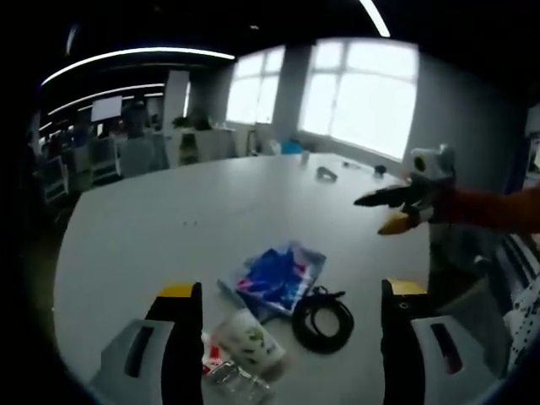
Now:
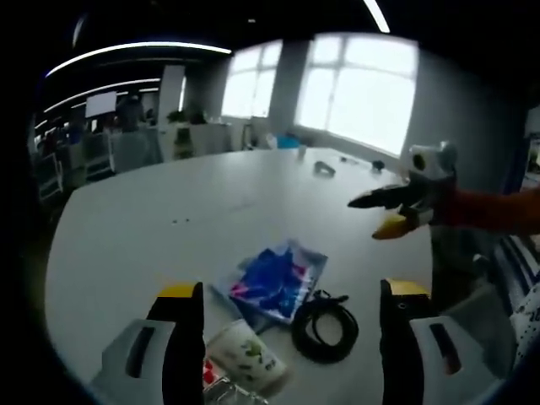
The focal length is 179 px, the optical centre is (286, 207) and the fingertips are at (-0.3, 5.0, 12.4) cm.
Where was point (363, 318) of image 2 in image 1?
[359, 313]
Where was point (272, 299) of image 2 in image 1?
[274, 292]
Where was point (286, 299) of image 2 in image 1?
[287, 294]
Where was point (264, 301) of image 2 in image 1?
[267, 294]
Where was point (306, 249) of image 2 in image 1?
[307, 249]
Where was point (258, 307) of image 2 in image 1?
[261, 299]
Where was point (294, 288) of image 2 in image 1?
[295, 283]
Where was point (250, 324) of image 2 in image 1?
[254, 314]
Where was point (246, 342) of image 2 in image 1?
[250, 328]
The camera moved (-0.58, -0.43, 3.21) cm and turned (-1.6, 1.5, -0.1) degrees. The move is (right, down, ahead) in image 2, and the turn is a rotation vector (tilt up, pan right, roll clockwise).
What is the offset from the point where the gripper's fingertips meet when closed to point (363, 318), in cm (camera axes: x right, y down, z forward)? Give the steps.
Same point in image 1: (359, 313)
Lens distortion: too large to triangulate
Estimated depth: about 25.5 cm
Right of the camera: about 13.7 cm
Down from the camera: about 19.9 cm
From the fingertips = (right, down, depth) - fingertips = (13.7, 19.9, 25.5) - (-0.3, 5.0, 12.4) = (14.0, 14.9, 13.1) cm
Between the fingers? no
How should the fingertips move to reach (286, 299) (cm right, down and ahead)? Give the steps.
Same point in image 1: (287, 294)
Lens distortion: too large to triangulate
Estimated depth: about 25.7 cm
Right of the camera: about 0.0 cm
Down from the camera: about 14.6 cm
From the fingertips = (right, down, depth) - fingertips = (0.0, 14.6, 25.7) - (-0.3, 5.0, 12.4) = (0.3, 9.6, 13.3) cm
Between the fingers? no
